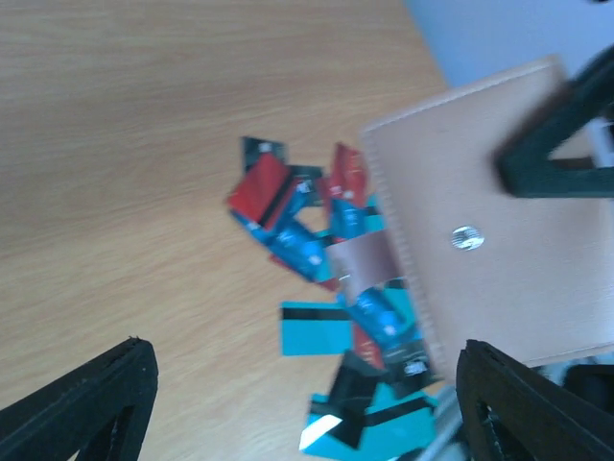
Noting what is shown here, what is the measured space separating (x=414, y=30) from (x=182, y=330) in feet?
2.135

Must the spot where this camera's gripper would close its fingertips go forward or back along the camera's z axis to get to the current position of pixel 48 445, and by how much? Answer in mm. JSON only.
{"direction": "back", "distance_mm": 32}

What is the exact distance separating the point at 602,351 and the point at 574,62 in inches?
23.56

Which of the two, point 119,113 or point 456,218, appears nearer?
point 456,218

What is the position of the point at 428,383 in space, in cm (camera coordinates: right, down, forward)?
(14.6, 18.3, 43.8)

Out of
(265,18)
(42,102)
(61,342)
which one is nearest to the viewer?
(61,342)

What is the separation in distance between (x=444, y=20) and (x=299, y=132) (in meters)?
0.426

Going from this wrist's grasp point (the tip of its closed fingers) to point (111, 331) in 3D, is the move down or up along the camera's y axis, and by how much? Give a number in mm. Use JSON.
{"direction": "down", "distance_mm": 51}

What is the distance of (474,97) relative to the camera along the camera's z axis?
0.130 m

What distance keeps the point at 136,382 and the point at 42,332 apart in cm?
25.2

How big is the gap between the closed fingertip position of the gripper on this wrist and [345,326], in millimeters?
328

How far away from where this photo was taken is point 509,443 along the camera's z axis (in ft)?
0.256

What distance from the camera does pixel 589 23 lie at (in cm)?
53.4

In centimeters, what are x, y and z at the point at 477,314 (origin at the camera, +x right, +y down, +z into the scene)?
(6.2, 3.1, 13.4)

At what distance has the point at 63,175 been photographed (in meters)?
0.324

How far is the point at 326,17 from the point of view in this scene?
569 mm

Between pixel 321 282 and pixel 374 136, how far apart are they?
293 mm

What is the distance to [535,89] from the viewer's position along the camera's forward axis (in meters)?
0.129

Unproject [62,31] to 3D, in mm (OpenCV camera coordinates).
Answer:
(-236, -192, 364)

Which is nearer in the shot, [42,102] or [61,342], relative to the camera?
[61,342]

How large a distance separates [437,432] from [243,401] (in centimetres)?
23.9

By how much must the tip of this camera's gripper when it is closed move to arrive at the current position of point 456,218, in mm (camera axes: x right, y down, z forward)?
(53, -37, 38)

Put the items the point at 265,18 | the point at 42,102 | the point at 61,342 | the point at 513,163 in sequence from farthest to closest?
the point at 265,18 → the point at 42,102 → the point at 61,342 → the point at 513,163

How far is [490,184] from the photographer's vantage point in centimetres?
13.1

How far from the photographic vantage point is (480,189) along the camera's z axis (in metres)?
0.132

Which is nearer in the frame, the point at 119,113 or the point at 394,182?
the point at 394,182

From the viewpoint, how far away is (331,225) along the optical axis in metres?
0.445
